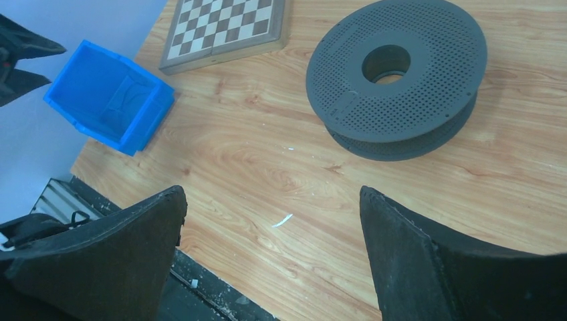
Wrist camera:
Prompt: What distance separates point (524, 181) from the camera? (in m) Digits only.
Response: 0.294

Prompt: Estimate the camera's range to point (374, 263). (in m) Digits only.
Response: 0.121

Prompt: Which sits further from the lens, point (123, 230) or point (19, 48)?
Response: point (19, 48)

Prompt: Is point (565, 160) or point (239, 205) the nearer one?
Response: point (565, 160)

